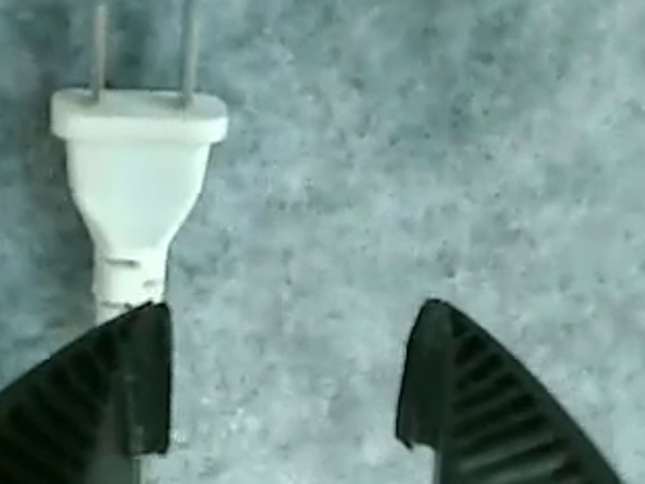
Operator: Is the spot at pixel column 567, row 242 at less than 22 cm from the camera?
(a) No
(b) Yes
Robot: b
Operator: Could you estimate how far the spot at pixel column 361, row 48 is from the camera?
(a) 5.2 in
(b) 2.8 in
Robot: a
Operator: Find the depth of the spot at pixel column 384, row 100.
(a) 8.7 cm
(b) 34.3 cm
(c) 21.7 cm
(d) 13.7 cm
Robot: d
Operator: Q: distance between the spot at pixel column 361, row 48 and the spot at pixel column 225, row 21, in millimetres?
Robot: 20 mm
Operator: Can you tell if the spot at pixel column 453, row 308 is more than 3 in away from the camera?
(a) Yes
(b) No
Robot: a
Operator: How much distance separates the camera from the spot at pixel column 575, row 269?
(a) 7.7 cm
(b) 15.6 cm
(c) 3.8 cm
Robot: b
